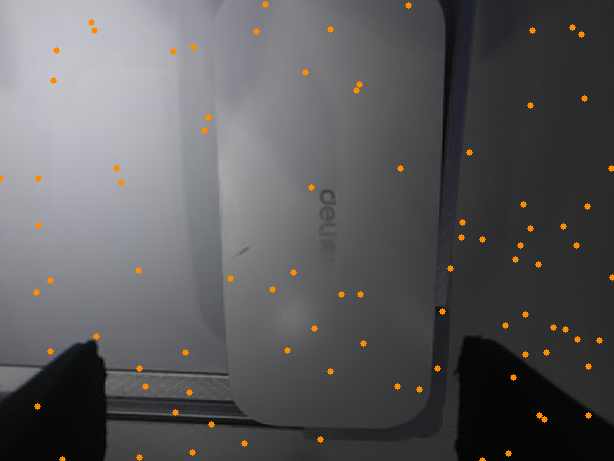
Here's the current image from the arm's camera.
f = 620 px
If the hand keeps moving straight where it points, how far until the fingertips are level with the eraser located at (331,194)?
0.068 meters
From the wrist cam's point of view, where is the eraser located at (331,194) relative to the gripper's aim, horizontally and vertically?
right: 0.017 meters, then up: 0.014 meters
